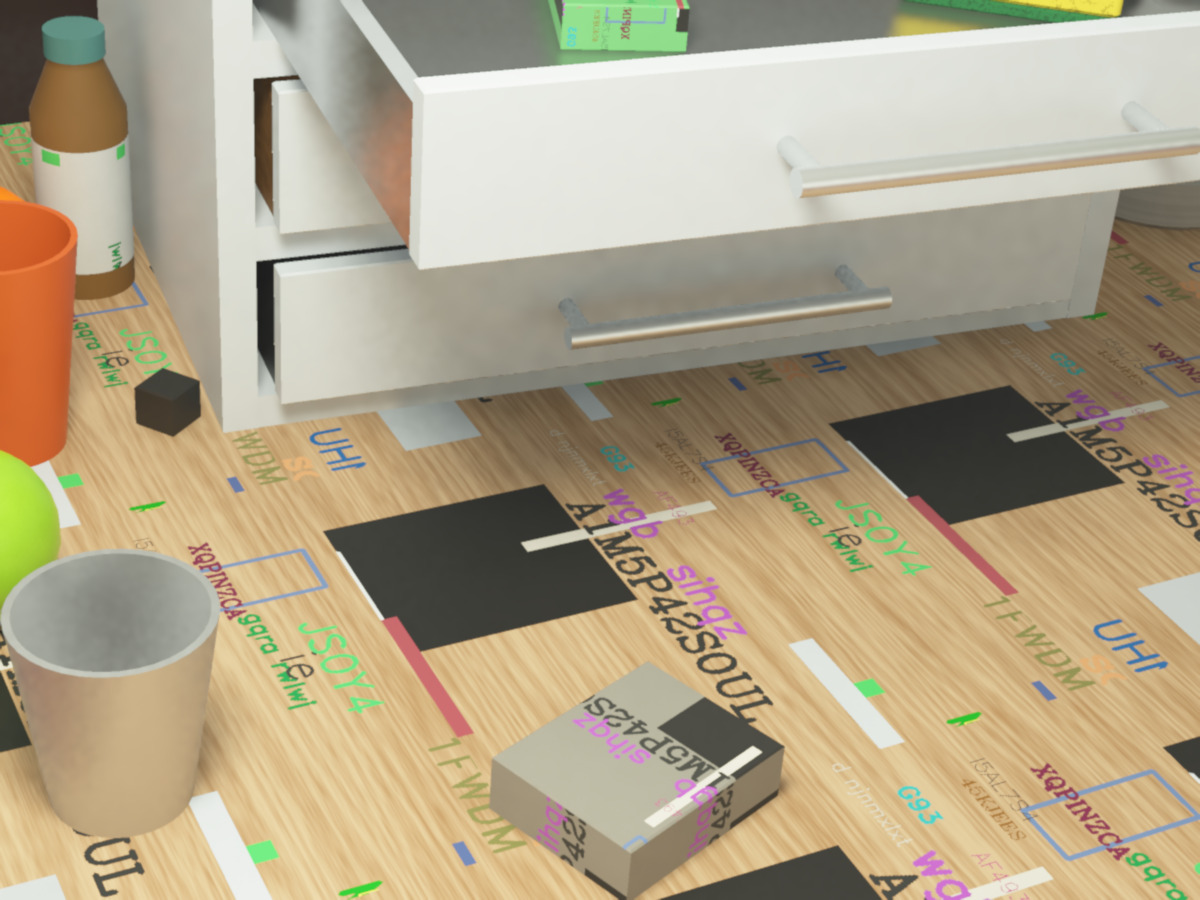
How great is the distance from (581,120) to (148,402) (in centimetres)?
34.6

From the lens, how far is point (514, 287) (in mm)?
1069

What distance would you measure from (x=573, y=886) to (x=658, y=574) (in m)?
0.201

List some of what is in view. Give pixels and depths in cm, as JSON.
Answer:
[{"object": "bottle", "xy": [84, 153], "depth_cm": 112.1}, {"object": "box", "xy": [635, 780], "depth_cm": 83.8}]

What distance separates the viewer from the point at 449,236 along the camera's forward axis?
0.800 metres

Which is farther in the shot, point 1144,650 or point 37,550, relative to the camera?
point 1144,650

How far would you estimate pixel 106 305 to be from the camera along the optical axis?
1.162m

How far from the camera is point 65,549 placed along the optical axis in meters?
0.981

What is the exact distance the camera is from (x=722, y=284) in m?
1.112

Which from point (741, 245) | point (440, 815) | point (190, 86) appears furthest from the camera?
point (741, 245)

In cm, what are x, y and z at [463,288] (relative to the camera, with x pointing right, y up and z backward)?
(-6.4, 7.6, -105.9)

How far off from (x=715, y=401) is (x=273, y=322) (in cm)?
22.2

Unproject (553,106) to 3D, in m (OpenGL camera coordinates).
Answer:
(-0.016, 0.119, -0.787)

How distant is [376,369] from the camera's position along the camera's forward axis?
106.6 centimetres

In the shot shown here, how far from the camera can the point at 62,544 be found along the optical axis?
38.72 inches

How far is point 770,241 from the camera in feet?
3.637

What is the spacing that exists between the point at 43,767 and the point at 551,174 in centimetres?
28.3

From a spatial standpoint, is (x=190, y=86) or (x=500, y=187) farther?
(x=190, y=86)
